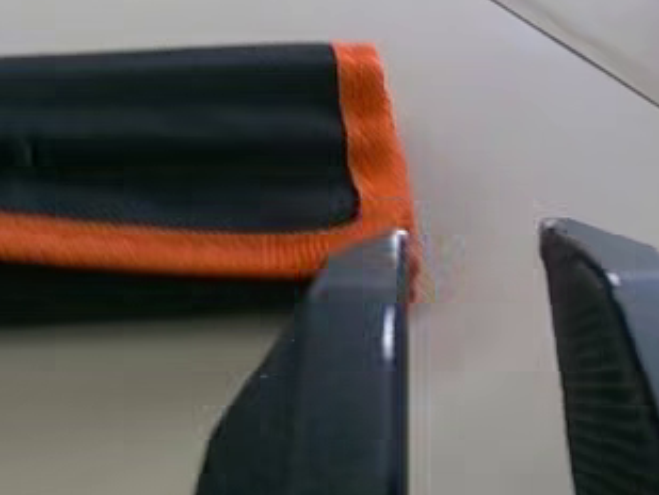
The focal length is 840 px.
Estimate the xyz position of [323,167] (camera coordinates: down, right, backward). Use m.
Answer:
(-0.018, -0.001, -0.184)

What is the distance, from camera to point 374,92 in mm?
193

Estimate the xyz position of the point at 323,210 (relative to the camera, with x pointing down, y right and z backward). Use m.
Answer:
(-0.008, -0.001, -0.175)

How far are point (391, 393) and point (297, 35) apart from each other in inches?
7.73

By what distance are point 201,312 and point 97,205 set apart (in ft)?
0.10

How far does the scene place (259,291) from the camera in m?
0.17

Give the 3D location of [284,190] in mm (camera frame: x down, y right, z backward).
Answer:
(-12, -9, -179)

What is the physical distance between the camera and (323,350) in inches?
2.81

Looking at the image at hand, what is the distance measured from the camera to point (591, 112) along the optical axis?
0.735 feet

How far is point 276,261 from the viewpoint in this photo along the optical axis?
163 mm

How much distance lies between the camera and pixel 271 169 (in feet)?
0.60

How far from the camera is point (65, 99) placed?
0.18 m

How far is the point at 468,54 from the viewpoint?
0.24 m

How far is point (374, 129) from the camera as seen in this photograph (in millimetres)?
189

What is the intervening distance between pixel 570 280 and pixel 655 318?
1.5cm

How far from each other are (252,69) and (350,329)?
0.13 m

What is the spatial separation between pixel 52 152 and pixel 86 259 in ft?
0.10
